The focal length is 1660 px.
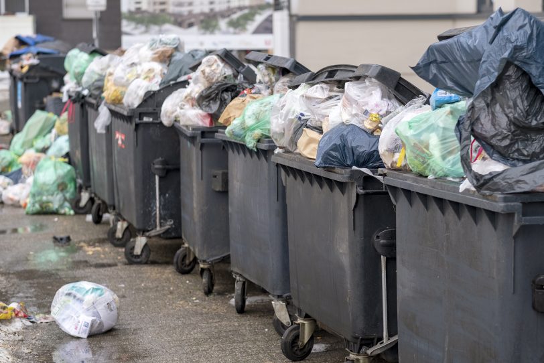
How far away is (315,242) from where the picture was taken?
8646 mm

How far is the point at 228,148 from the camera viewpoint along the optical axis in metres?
11.1

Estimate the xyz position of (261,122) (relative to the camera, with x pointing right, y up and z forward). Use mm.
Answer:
(-64, 367, 10276)

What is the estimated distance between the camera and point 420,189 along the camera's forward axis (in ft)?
22.5

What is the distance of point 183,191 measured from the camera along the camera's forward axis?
13.0 m

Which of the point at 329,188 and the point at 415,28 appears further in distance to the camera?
the point at 415,28

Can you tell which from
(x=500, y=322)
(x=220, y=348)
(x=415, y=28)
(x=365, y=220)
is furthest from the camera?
(x=415, y=28)

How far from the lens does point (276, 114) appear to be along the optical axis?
9.68 m

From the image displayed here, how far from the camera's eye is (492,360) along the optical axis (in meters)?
6.12

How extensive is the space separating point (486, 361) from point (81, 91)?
12.8 m

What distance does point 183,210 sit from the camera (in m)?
13.1

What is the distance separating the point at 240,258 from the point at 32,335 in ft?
4.85

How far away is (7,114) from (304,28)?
8.56m

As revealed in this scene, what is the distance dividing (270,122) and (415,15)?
98.4 feet

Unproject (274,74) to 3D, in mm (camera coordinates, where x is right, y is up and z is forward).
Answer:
(16, 750, 11660)

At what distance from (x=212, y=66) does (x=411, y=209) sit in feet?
18.5

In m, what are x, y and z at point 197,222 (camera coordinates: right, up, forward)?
(-0.54, -0.30, 12.05)

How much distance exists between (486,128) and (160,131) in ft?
26.1

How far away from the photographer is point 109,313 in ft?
34.1

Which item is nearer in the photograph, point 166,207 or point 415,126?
point 415,126

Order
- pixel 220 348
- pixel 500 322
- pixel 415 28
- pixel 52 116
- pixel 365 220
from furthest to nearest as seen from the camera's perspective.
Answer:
pixel 415 28
pixel 52 116
pixel 220 348
pixel 365 220
pixel 500 322

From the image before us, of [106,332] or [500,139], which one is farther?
[106,332]

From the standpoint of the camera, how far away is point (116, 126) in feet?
50.2
